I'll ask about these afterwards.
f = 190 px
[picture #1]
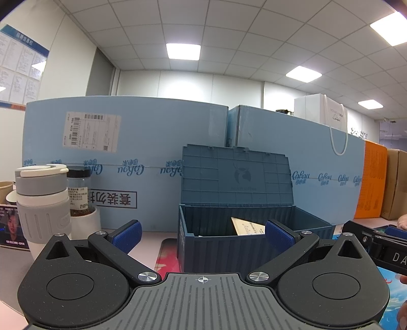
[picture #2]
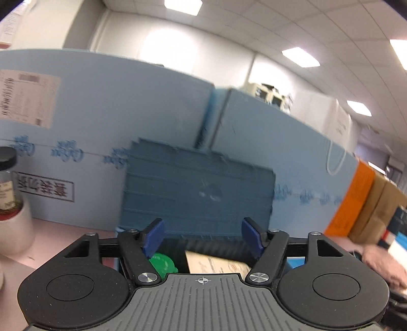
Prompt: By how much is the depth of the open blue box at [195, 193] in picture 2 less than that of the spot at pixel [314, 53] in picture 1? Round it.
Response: 1.93 m.

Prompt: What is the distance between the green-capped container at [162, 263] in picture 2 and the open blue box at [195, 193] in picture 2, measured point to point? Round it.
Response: Approx. 0.09 m.

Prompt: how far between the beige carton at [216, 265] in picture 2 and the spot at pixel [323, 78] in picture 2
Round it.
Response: Approx. 4.56 m.

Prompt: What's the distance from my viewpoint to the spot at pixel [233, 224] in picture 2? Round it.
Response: Approx. 0.24 m.

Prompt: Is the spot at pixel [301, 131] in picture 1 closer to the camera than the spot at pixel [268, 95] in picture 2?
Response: Yes.

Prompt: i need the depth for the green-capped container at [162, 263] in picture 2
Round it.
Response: Approx. 0.18 m.

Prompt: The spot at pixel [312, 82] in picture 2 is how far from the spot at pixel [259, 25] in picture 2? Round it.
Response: Approx. 2.37 m.

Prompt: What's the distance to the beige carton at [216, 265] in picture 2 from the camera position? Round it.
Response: Approx. 0.22 m.

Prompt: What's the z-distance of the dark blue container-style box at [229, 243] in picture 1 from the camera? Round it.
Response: Approx. 0.19 m.

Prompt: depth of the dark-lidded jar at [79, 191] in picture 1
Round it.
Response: Approx. 0.27 m.

